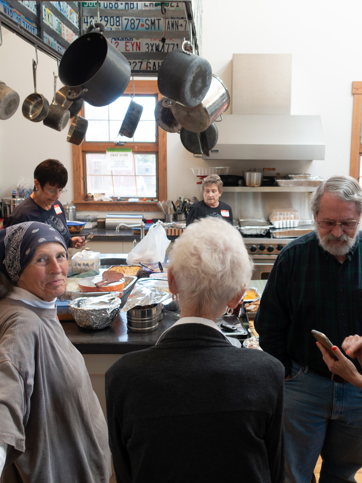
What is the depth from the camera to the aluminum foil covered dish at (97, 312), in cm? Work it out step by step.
Edge pixels: (69, 308), (120, 308)
Physical size across the view: about 24.6 cm
Size in pixels = 120 - 69 = 51 px
Focal length: about 420 px
Distance from the camera = focal length * physical size / size in pixels = 420 * 24.6 / 51 = 202.6 cm
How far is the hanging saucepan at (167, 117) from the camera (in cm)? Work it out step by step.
Edge pixels: (162, 97), (174, 132)
Physical size across the view: about 21.7 cm
Size in pixels = sqrt((174 - 162)^2 + (132 - 97)^2) = 37 px
Distance from the camera = focal length * physical size / size in pixels = 420 * 21.7 / 37 = 246.3 cm
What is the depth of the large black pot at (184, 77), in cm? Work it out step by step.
Edge pixels: (160, 66), (209, 88)
Physical size across the view: about 20.2 cm
Size in pixels = sqrt((209 - 160)^2 + (88 - 66)^2) = 54 px
Distance from the camera = focal length * physical size / size in pixels = 420 * 20.2 / 54 = 157.1 cm
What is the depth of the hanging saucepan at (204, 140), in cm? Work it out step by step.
Edge pixels: (180, 137), (218, 137)
Physical size across the view: about 22.2 cm
Size in pixels = 218 - 180 = 38 px
Distance from the camera = focal length * physical size / size in pixels = 420 * 22.2 / 38 = 245.4 cm
